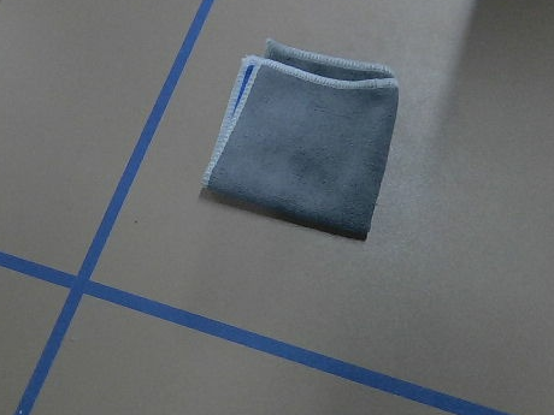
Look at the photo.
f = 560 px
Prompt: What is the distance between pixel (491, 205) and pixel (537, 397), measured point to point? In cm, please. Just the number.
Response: 13.1

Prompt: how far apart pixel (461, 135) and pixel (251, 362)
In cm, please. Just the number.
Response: 22.7

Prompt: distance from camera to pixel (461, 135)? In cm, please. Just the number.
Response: 42.5

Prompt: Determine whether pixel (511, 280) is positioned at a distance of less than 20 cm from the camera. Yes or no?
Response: No

